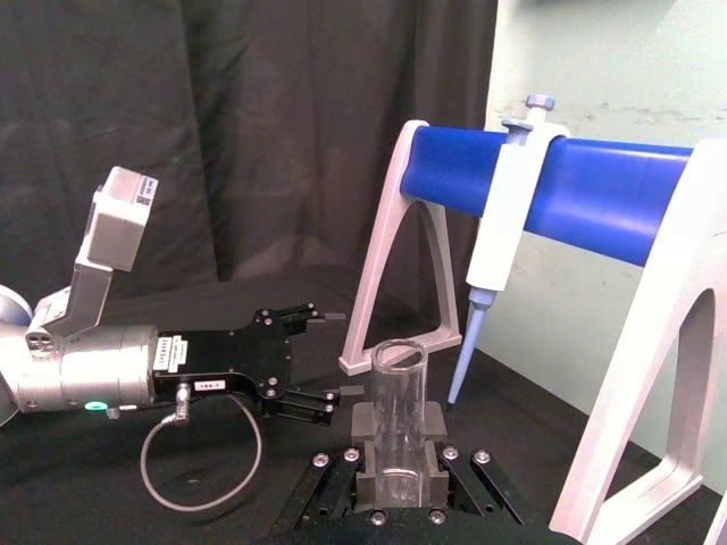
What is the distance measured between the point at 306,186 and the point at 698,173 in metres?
0.630

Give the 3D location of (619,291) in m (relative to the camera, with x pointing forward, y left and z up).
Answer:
(0.693, -0.401, -0.028)

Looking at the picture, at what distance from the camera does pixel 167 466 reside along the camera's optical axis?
0.375 m

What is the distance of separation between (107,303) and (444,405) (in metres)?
0.539

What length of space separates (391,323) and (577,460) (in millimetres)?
375

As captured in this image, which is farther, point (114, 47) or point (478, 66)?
point (478, 66)

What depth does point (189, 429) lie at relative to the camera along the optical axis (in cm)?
41.6

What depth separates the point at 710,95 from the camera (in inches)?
21.70

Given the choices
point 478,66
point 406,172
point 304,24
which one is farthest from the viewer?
point 478,66

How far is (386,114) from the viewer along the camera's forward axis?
2.568 ft

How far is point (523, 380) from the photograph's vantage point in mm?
500

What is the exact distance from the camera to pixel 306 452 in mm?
396

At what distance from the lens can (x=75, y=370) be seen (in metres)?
0.285

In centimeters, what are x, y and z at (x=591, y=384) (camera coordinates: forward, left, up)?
(76.6, -39.4, -19.1)

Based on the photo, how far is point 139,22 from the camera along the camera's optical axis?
1.871ft

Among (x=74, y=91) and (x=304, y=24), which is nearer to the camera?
(x=74, y=91)

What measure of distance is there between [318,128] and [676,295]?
62.8cm

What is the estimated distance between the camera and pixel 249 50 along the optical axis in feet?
2.174

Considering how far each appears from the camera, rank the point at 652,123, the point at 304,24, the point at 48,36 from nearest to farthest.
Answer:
1. the point at 48,36
2. the point at 652,123
3. the point at 304,24

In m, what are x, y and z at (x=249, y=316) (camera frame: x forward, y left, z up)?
(0.650, 0.164, -0.062)

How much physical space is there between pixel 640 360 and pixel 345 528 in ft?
0.707

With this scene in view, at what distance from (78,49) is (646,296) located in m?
0.665

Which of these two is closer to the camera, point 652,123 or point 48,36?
point 48,36
